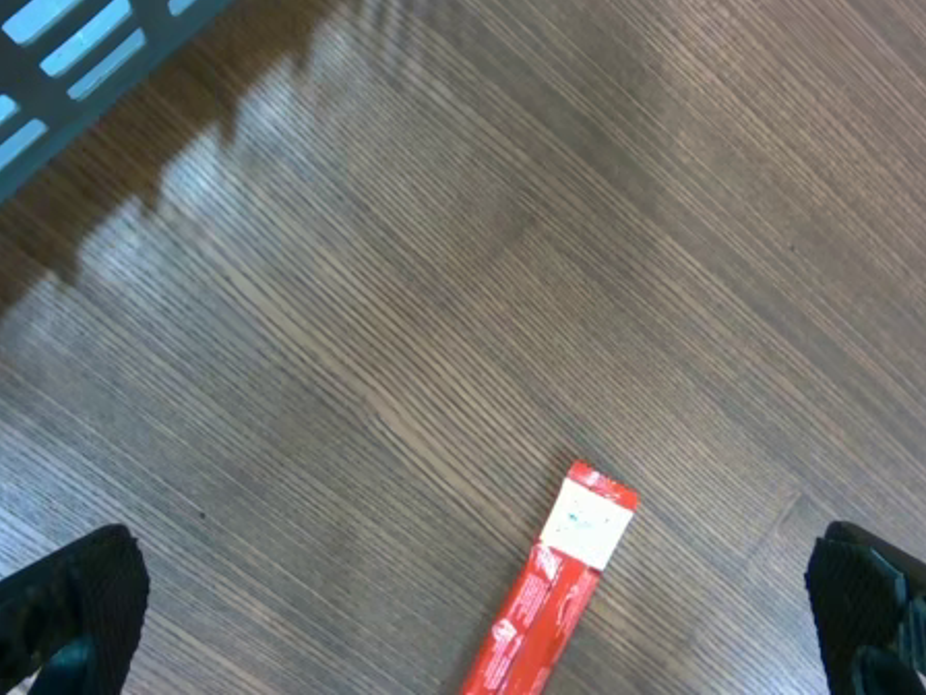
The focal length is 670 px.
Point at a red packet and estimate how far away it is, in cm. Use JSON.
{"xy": [592, 511], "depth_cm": 25.5}
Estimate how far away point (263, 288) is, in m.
0.24
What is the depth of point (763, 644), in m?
0.28
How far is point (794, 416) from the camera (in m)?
0.28
